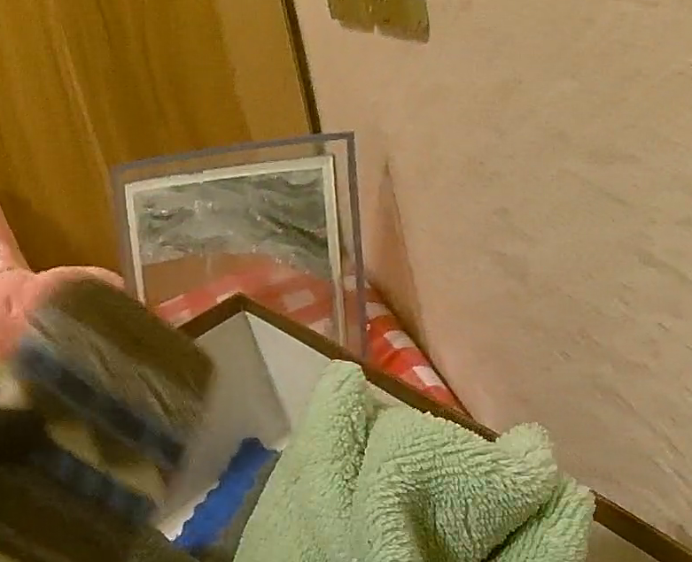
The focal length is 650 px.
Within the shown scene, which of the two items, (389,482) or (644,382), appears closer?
(389,482)

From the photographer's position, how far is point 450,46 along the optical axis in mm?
314

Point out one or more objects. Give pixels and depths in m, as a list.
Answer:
- towel [432, 487]: 0.127 m

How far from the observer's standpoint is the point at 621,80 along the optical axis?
0.195m

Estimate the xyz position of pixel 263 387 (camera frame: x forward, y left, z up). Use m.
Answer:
(0.428, 0.054, -0.068)

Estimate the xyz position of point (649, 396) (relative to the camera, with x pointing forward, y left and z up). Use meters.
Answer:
(0.229, -0.114, -0.040)

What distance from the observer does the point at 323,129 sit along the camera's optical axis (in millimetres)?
639

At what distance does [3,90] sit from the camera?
1.770ft

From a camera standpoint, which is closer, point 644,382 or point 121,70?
point 644,382

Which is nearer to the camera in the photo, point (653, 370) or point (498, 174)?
point (653, 370)

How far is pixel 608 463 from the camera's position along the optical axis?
27.3 cm

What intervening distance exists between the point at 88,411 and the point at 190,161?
30.5 cm

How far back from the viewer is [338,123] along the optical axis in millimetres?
583

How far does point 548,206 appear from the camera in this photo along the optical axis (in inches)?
10.66

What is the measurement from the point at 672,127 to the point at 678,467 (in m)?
0.125

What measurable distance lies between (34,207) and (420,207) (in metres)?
0.381

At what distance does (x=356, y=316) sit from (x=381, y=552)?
37.2 cm

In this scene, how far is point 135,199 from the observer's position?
532 mm
